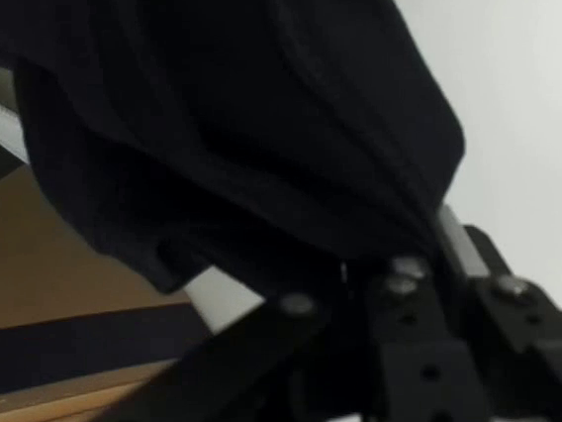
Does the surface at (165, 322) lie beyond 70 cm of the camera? Yes.
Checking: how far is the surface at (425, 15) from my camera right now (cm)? Approx. 105.8 cm.
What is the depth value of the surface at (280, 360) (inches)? Approx. 4.2 in.
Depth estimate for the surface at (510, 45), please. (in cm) Approx. 94.7 cm.
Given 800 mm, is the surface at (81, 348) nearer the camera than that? No.
